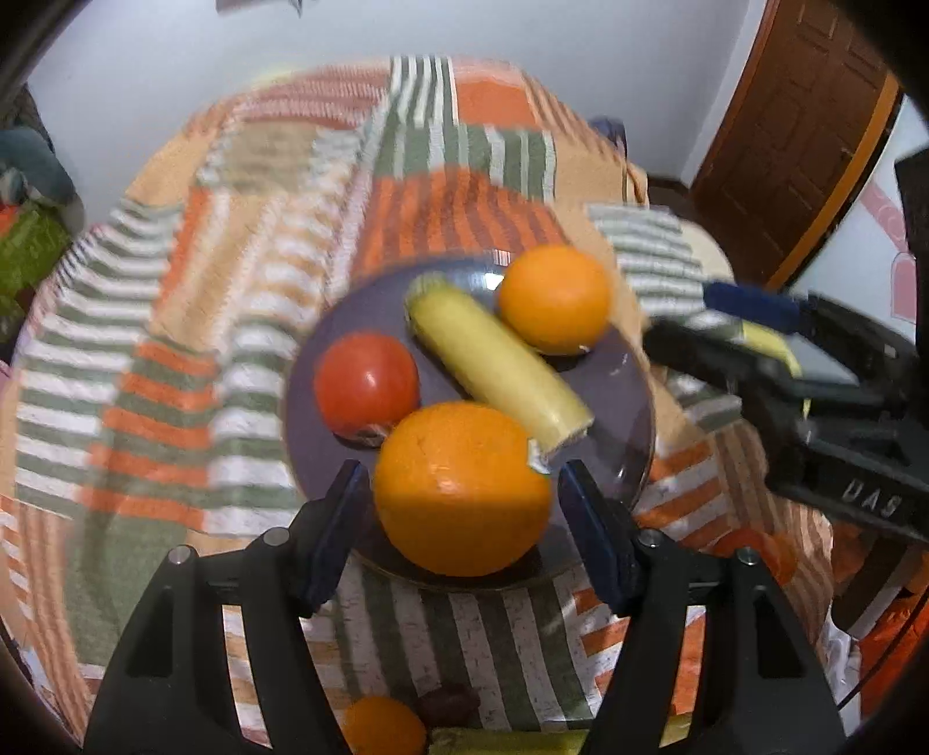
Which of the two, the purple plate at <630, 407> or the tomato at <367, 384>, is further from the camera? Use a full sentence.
Of the two, the purple plate at <630, 407> and the tomato at <367, 384>, the farther is the purple plate.

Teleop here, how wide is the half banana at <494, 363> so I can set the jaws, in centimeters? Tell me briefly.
The width of the half banana at <494, 363> is 3.6 centimeters.

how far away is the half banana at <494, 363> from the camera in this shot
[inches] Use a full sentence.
The distance between the lens and the half banana at <494, 363> is 6.4 inches.

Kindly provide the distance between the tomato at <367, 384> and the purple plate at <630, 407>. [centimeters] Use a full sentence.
The real-world distance between the tomato at <367, 384> and the purple plate at <630, 407> is approximately 13.5 centimeters.

